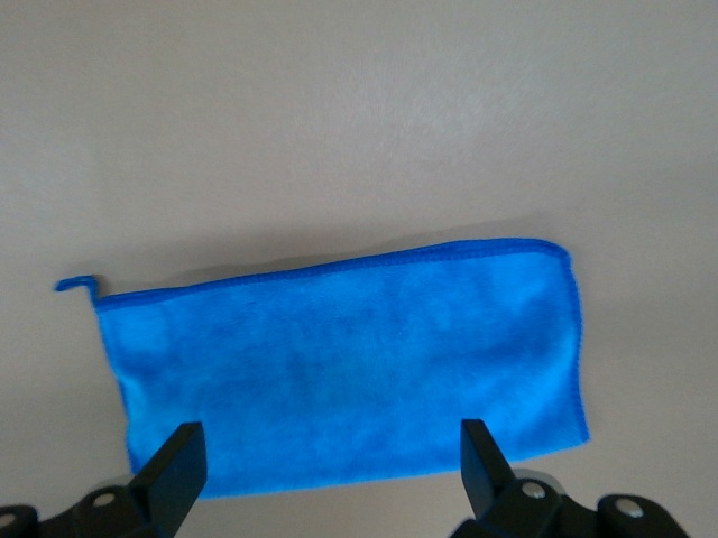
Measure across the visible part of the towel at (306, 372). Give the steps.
True size ~ 26.9 cm
Opposite edges: (121, 389), (580, 347)
Size in pixels = sqrt((580 - 121)**2 + (389 - 347)**2) = 461 px
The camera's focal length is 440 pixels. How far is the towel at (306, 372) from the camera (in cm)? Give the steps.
Depth = focal length * true size / size in pixels = 440 * 26.9 / 461 = 25.7 cm
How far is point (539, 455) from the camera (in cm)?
25.9
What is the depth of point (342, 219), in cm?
24.3
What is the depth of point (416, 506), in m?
0.267
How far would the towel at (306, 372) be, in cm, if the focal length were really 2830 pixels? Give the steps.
Depth = focal length * true size / size in pixels = 2830 * 26.9 / 461 = 165.1 cm
